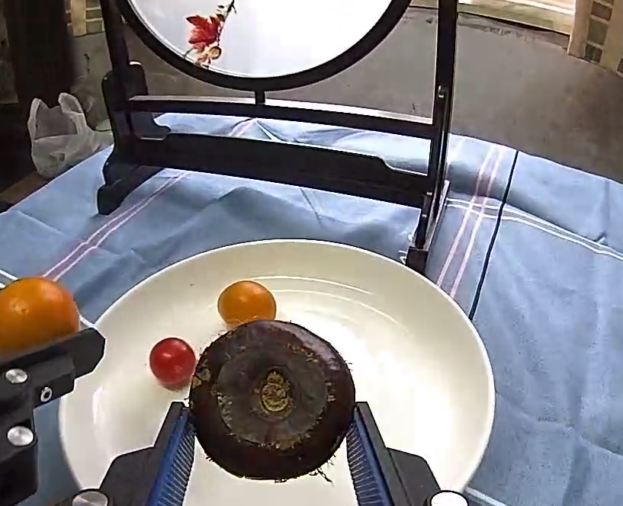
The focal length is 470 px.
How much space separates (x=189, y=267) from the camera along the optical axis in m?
0.347

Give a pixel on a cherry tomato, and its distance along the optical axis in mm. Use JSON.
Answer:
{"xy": [171, 360], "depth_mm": 272}

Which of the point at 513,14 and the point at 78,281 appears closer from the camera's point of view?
the point at 78,281

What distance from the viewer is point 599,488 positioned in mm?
217

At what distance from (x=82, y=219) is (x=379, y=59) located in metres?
0.822

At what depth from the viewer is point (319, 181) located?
0.448 metres

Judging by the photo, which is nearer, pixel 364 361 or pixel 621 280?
pixel 364 361

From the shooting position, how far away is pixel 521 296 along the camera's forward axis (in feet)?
1.181

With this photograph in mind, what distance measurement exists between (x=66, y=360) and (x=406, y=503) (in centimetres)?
12.0

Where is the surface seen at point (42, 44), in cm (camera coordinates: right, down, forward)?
(-86.6, -71.8, 126.2)

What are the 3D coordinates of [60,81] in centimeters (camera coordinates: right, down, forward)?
(-85.7, -62.5, 139.8)

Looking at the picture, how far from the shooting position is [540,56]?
86.7cm

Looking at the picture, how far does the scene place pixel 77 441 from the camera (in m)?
0.221

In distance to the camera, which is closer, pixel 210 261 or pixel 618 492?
pixel 618 492

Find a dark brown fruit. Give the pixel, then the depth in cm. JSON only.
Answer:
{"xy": [272, 399], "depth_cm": 10.8}

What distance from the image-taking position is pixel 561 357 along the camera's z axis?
30.3 cm

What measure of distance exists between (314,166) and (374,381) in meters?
0.232

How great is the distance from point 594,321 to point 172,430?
13.89 inches

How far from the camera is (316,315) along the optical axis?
333mm
